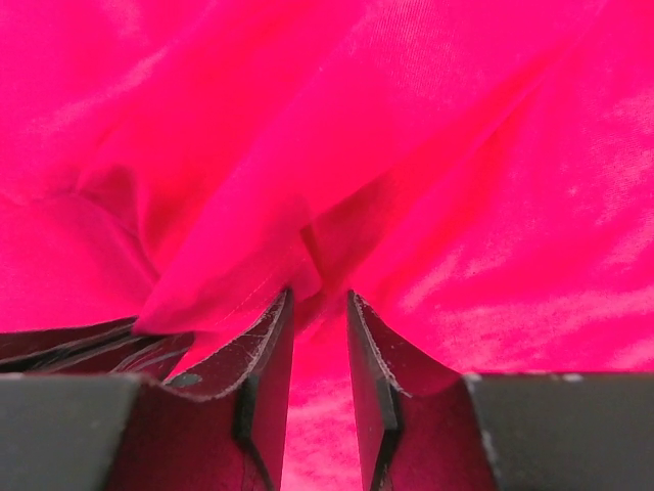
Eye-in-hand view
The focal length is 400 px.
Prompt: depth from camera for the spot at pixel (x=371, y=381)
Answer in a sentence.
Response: Relative to the camera, the spot at pixel (x=371, y=381) sits at a depth of 78 mm.

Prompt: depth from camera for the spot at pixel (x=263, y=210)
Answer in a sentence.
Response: Relative to the camera, the spot at pixel (x=263, y=210) sits at a depth of 136 mm.

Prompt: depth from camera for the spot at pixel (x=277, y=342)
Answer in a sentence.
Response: Relative to the camera, the spot at pixel (x=277, y=342) sits at a depth of 99 mm.

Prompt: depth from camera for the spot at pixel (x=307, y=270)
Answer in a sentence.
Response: Relative to the camera, the spot at pixel (x=307, y=270) sits at a depth of 150 mm.

